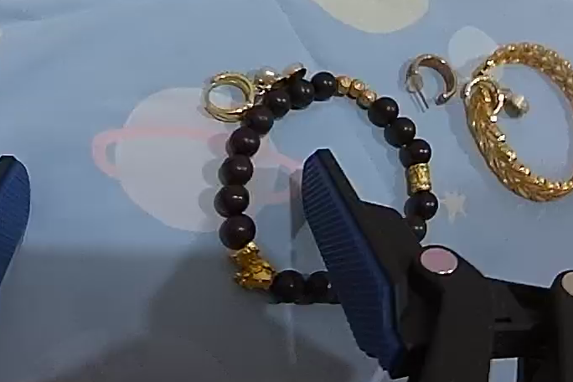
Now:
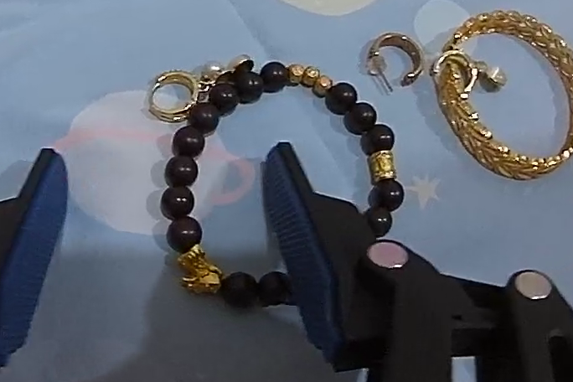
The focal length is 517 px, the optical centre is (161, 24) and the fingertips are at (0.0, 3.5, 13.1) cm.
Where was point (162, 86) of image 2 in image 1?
[218, 86]
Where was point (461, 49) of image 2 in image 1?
[490, 76]
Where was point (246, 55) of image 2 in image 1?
[300, 64]
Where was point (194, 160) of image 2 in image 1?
[250, 160]
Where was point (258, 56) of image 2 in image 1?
[309, 65]
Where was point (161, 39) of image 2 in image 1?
[214, 40]
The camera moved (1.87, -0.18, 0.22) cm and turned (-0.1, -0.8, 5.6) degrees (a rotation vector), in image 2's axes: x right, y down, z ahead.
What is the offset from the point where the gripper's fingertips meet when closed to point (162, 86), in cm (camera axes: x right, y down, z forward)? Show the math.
In image 1: (218, 86)
Lens distortion: small
With the camera's turn undone = (218, 86) rotated by (0.1, 0.8, -5.6) degrees = (231, 79)
Disparity in x = 231 - 162 = 69 px
Pixels from centre = 231 - 161 = 70 px
Depth = (focal length × move right - pixels from centre × move ahead) / disparity = (517 × 1.87 - 70 × 0.22) / 69 = (966.79 - 15.4) / 69 = 951.39 / 69 = 13.8 cm
Right of the camera = (x - centre x) × depth / focal length = (162 - 161) × 13.8 / 517 = 0.0 cm
Down from the camera = (y - centre y) × depth / focal length = (86 - 24) × 13.8 / 517 = 1.7 cm
From the fingertips = (right, down, depth) - fingertips = (0.0, 1.7, 13.8) - (0.0, 3.5, 13.1) = (0.0, -1.8, 0.7) cm
Between the fingers? maybe
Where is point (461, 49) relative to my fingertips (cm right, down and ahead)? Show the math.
In image 1: (490, 76)
Lens distortion: too large to triangulate
Estimated depth ≈ 14.0 cm
Right of the camera ≈ 9.2 cm
Down from the camera ≈ 0.8 cm
From the fingertips = (right, down, depth) - fingertips = (9.2, 0.8, 14.0) - (0.0, 3.5, 13.1) = (9.2, -2.7, 0.9) cm
Between the fingers? no
